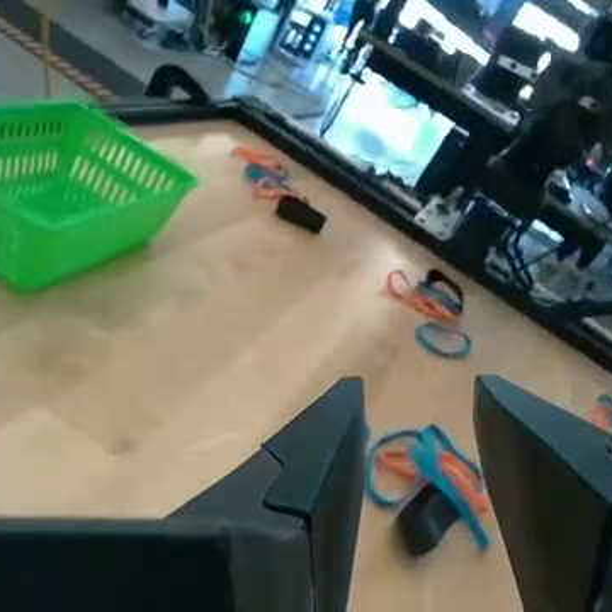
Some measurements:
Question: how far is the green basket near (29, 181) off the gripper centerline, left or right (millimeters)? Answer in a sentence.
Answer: Taken left-right from the claw, the green basket near (29, 181) is located 249 millimeters to the left.

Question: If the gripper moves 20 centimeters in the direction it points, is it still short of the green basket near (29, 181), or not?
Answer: Yes

